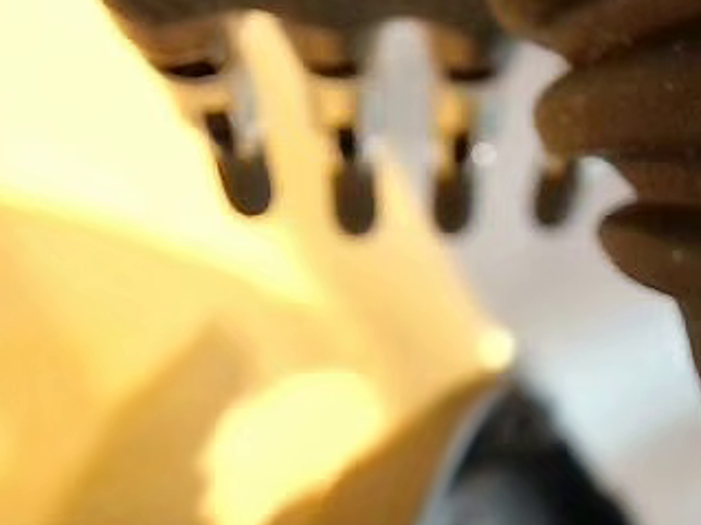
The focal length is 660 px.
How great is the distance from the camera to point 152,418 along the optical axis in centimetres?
19.4

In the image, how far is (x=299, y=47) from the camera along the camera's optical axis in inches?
4.40

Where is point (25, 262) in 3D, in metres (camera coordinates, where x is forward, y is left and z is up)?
(0.180, 0.085, -0.001)

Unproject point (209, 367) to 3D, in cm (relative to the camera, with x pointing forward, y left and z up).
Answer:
(20.8, 4.4, -3.3)

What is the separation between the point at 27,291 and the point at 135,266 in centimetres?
3.0

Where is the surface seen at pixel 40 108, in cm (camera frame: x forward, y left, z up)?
(18.8, 8.2, 4.0)

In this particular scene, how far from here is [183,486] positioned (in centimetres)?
19.6

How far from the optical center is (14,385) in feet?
0.571

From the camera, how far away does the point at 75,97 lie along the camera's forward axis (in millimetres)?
194

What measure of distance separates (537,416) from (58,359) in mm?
129

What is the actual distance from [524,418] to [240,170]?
90 mm

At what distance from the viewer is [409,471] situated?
13.6 cm

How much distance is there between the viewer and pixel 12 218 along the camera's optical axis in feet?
0.590

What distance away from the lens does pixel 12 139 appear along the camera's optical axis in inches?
7.19

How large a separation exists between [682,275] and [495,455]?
0.097 metres

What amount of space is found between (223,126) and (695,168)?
97mm

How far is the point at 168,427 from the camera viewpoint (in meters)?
0.196
